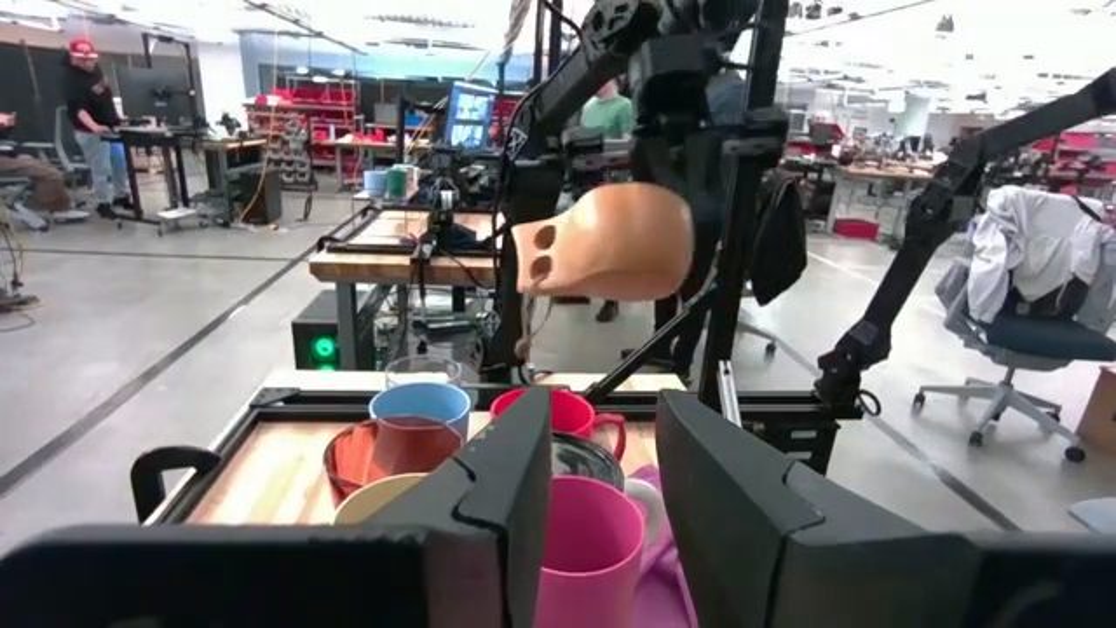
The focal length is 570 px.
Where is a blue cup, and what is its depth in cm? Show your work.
Position in the image: (431, 400)
Endpoints: (379, 394), (467, 413)
Size in the image = sqrt((467 - 379)^2 + (413 - 394)^2) = 90 px
Real size ≈ 7.4 cm
Depth = focal length * real size / size in the image = 570 * 7.4 / 90 = 46.9 cm
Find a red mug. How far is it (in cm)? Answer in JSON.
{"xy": [576, 419], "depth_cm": 48.7}
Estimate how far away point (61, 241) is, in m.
4.784
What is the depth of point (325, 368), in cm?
230.0
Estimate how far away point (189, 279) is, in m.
4.116
